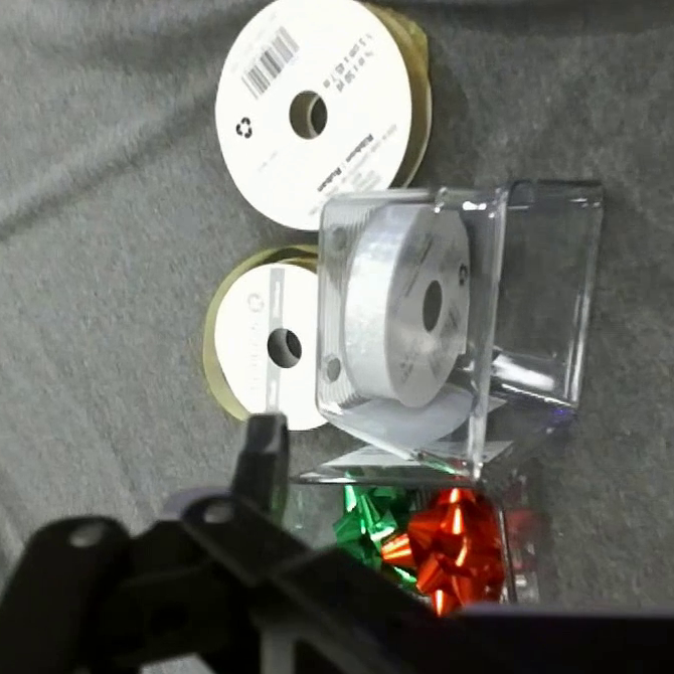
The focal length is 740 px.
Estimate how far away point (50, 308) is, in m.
0.463
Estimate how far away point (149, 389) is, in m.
0.440
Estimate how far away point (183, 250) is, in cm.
40.3
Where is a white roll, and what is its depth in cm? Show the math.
Location: (408, 268)
Endpoints: (398, 401), (414, 204)
Apparent size = √((414 - 398)² + (401 - 204)²) = 198 px
True size ≈ 7.1 cm
Distance from the camera = focal length · true size / apparent size = 740 · 7.1 / 198 = 26.5 cm
